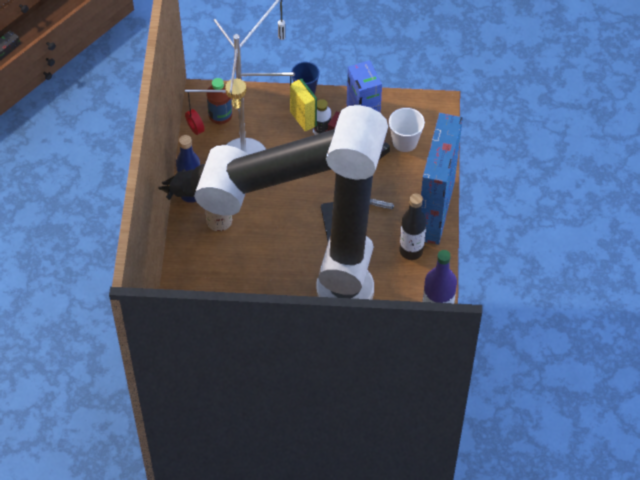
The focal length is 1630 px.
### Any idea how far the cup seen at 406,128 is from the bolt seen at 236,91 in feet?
2.3

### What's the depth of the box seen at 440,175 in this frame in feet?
12.8

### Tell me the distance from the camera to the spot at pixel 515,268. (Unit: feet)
16.9

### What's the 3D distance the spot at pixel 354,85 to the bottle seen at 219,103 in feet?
1.2

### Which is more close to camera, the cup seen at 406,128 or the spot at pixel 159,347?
spot at pixel 159,347

